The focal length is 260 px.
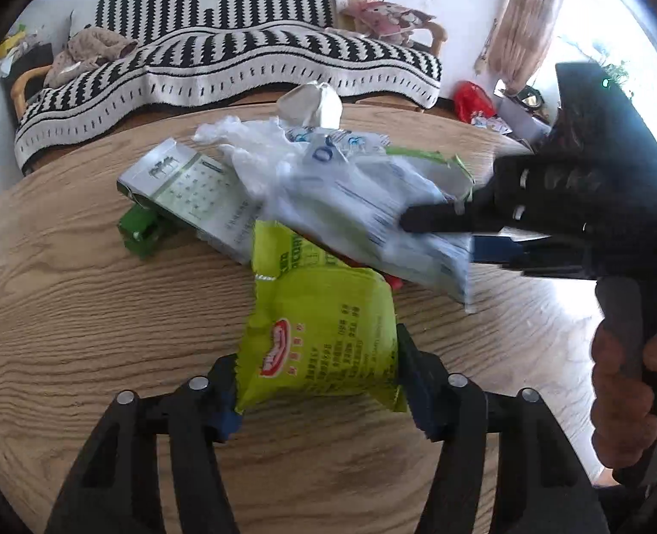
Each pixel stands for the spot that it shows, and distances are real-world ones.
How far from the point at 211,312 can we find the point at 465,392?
125 mm

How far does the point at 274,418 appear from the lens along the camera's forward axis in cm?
10.7

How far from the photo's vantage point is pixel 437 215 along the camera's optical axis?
116 mm

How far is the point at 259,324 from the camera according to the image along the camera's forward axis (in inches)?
3.57

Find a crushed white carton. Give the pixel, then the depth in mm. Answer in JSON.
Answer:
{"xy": [314, 102], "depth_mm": 200}

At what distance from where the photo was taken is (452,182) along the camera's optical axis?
0.173 metres

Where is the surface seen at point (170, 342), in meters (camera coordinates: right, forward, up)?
(-0.083, 0.117, -0.040)

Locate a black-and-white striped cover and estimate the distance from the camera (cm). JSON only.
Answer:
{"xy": [239, 64], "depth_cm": 55.4}

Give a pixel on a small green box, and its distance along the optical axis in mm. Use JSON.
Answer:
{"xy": [142, 235], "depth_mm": 128}

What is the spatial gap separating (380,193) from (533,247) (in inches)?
4.14

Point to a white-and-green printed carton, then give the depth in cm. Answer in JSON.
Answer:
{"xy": [187, 192], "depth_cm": 13.3}

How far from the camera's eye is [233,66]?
0.552m

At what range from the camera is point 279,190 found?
13.5 centimetres

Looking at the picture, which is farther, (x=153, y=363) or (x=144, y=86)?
(x=144, y=86)

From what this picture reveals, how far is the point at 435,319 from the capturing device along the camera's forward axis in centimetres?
15.0

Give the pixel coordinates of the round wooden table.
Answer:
(89, 295)

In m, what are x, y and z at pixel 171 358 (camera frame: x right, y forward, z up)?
(-0.081, 0.114, -0.048)

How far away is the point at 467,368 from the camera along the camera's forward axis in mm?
134

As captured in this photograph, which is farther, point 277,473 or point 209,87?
point 209,87

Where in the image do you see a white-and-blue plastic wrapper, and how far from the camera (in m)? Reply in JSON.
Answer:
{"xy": [367, 210], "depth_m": 0.129}

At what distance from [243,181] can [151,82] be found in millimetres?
717

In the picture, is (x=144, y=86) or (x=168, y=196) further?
(x=144, y=86)

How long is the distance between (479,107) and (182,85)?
208.3 centimetres
